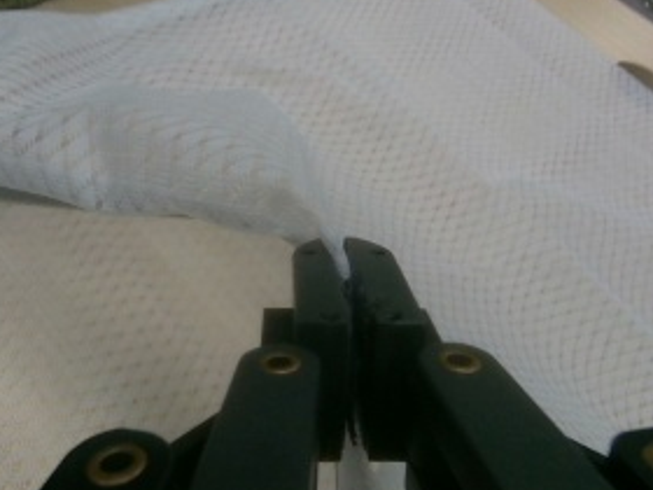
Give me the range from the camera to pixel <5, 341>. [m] About 0.167 m.
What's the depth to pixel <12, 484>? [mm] About 148 mm.
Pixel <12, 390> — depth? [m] About 0.161 m.
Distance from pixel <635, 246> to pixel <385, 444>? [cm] About 24.1 cm.
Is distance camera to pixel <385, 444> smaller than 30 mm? No.
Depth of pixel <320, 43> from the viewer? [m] About 0.281 m.
